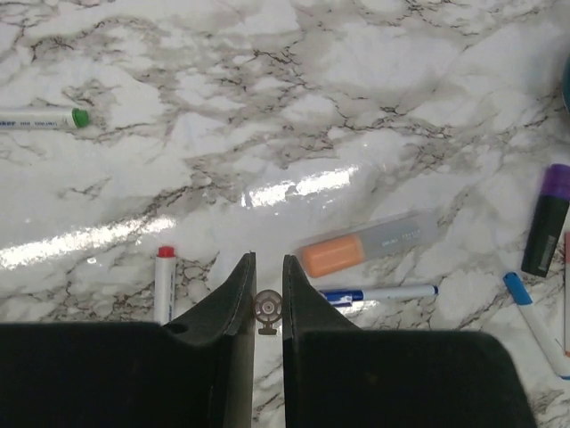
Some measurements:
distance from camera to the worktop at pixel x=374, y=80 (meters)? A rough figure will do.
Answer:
0.29 m
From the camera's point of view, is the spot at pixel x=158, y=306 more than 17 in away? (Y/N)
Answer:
N
